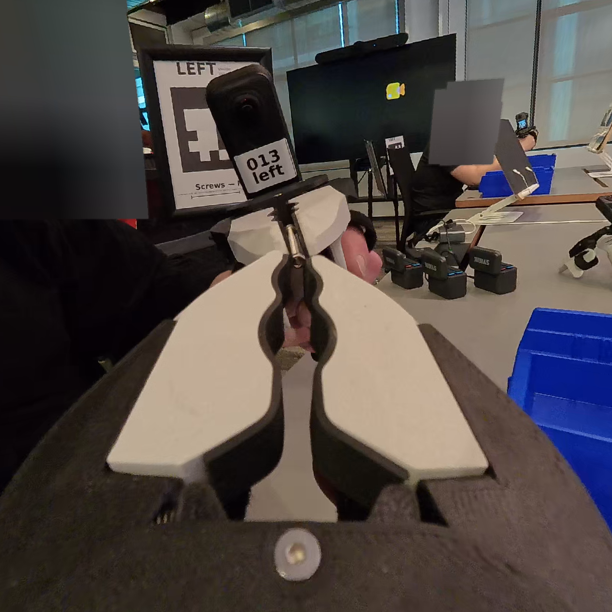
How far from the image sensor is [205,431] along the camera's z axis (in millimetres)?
71

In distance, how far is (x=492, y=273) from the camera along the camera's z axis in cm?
77.9

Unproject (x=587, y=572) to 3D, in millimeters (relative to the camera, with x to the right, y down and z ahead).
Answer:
(37, 35, 56)

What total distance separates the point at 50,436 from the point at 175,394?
0.022 m

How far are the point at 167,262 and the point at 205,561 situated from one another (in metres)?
0.427

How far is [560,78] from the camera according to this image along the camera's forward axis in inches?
159.94

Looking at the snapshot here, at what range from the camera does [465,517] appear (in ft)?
0.200

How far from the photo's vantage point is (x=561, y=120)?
4.194m

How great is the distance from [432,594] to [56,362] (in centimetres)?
36.2

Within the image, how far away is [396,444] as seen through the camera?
7.0 centimetres

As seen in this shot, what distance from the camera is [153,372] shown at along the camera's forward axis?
8.1 centimetres

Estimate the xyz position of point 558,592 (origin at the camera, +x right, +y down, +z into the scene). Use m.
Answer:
(0.032, 0.037, 0.054)

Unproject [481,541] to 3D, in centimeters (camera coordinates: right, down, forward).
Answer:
(2.5, 3.3, 5.8)

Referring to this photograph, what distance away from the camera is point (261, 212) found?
0.235 metres

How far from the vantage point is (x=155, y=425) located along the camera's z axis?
71 mm
